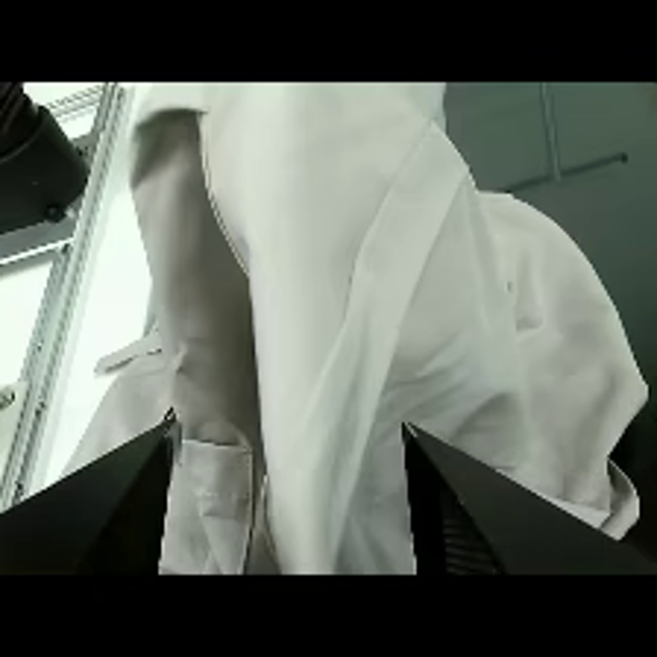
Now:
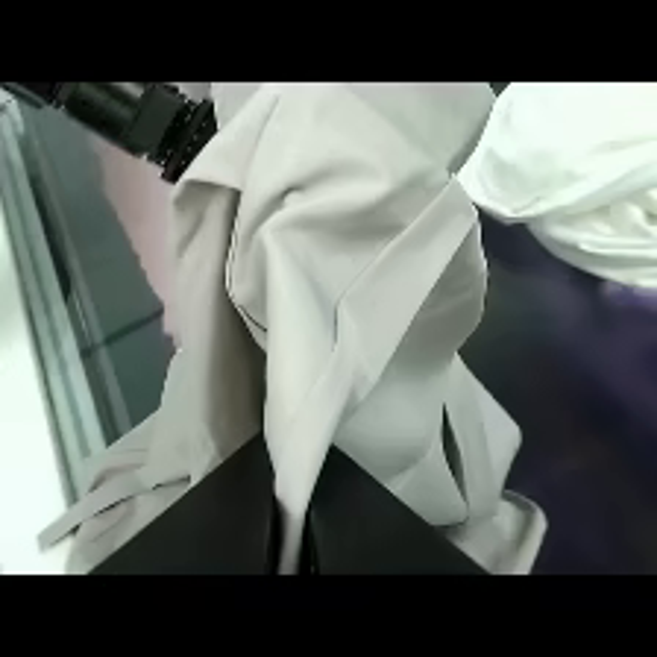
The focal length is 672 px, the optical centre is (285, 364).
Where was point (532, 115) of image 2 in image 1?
out of view
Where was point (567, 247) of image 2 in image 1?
out of view
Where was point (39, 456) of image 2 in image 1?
[131, 295]
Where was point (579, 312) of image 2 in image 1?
out of view
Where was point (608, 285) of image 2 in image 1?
out of view
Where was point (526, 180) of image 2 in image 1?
out of view
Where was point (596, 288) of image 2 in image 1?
out of view
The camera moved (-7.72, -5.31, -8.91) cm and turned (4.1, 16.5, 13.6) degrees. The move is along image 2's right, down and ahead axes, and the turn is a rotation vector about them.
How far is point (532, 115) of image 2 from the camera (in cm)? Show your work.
Same point in image 1: out of view, so can't triangulate
Depth ≈ 62.7 cm
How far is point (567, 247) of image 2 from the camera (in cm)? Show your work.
Same point in image 1: out of view, so can't triangulate
Depth ≈ 57.4 cm
